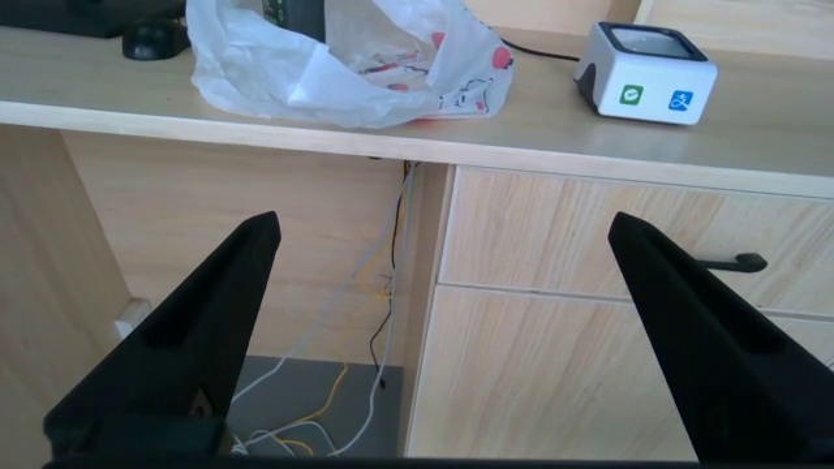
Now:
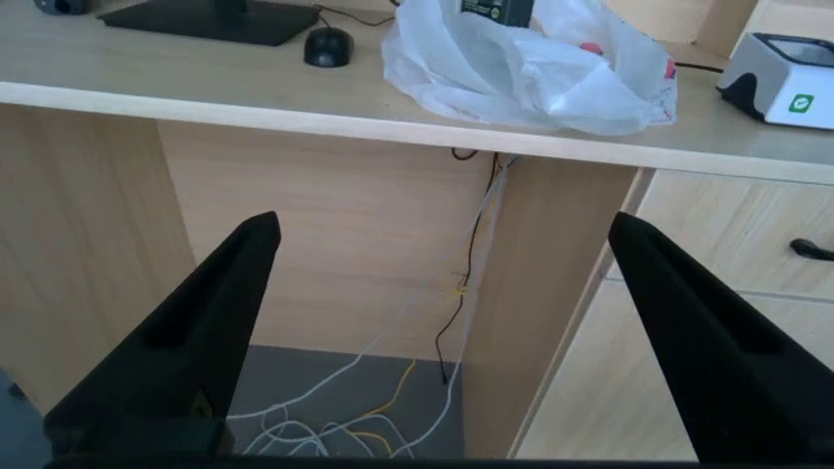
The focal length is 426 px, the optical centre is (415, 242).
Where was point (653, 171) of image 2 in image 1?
[455, 167]
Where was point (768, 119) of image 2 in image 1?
[601, 111]
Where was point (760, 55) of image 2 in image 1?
[599, 44]
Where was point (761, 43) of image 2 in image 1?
[601, 32]
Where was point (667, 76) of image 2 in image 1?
[499, 66]
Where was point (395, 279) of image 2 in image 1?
[321, 282]
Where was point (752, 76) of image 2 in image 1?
[593, 66]
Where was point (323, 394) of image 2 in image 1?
[254, 399]
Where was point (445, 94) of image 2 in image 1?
[218, 86]
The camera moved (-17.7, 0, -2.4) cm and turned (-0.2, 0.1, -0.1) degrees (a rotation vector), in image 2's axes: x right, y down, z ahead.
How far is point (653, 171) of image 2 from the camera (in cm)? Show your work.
Match in image 1: (455, 167)
Lens distortion: small
Without the rotation = (455, 167) rotated by (0.2, -0.1, 0.1) degrees = (454, 166)
Shift in x = 454 - 653 = -199 px
Pixels from centre = 454 - 415 = 39 px
Depth = (focal length × move right - pixels from centre × move ahead) / shift = (426 × (-17.7) - 39 × (-2.4)) / (-199) = (-7540.2 - (-93.6)) / (-199) = -7446.6 / (-199) = 37.4 cm
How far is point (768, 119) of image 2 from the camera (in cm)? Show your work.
Match in image 1: (601, 111)
Lens distortion: small
Without the rotation = (601, 111) rotated by (0.2, -0.1, 0.1) degrees = (601, 110)
Shift in x = 601 - 768 = -167 px
Pixels from centre = 601 - 415 = 186 px
Depth = (focal length × move right - pixels from centre × move ahead) / shift = (426 × (-17.7) - 186 × (-2.4)) / (-167) = (-7540.2 - (-446.4)) / (-167) = -7093.8 / (-167) = 42.5 cm
